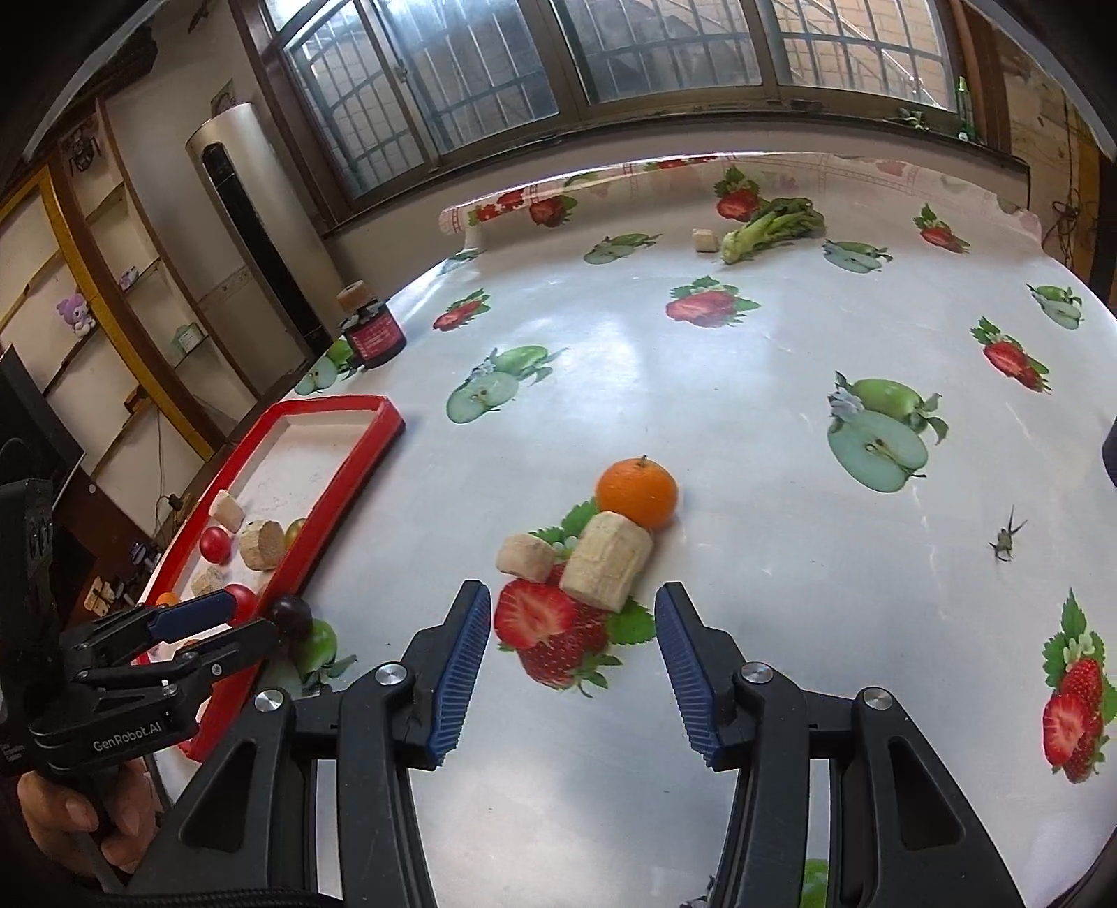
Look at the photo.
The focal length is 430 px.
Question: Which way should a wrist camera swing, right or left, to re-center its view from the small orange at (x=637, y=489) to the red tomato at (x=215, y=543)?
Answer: left

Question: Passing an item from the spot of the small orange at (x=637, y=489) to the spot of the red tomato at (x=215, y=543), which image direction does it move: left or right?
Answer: left

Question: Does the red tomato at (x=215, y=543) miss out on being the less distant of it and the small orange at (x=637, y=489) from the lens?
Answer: yes

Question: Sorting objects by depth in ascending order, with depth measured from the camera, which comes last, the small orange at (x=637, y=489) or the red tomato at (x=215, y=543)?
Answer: the red tomato

